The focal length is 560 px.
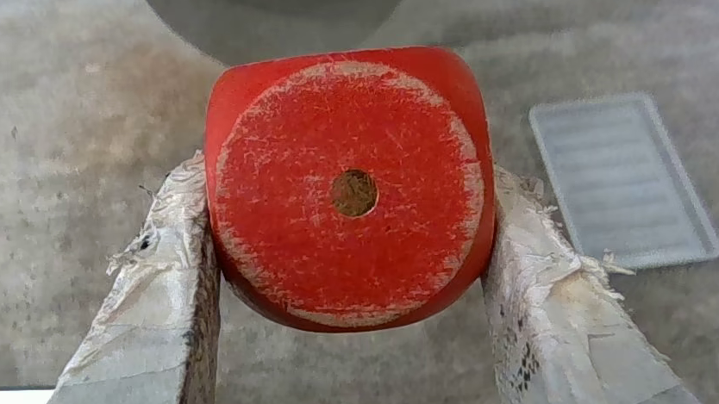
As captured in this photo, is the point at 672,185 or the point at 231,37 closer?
the point at 672,185

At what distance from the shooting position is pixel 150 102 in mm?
904

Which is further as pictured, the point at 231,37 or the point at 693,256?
the point at 231,37

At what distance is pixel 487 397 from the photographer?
2.279 feet

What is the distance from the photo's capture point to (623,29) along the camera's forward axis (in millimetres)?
966

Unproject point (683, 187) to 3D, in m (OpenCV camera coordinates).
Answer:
(0.448, -0.020, 0.821)

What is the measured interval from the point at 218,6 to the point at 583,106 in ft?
2.129

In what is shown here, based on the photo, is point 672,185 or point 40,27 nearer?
point 672,185

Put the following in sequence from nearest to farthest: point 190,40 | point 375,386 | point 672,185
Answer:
1. point 375,386
2. point 672,185
3. point 190,40

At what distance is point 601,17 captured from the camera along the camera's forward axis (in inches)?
38.56

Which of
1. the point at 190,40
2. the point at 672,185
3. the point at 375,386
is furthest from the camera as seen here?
the point at 190,40

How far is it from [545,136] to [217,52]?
0.558 metres

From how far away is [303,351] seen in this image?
0.720 m

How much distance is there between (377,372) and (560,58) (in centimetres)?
59.0

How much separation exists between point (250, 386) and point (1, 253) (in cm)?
43.6

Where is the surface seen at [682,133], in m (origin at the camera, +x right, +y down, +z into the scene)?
(0.474, -0.102, 0.873)

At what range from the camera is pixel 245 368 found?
27.90 inches

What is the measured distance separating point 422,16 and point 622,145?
1.271 ft

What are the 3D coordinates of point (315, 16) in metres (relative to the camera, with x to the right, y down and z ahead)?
(-0.083, -0.330, 0.989)

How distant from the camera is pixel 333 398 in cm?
69.3

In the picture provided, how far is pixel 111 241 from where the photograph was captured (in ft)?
2.583

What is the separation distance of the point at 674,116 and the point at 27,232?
0.998 metres

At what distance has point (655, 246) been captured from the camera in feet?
2.572
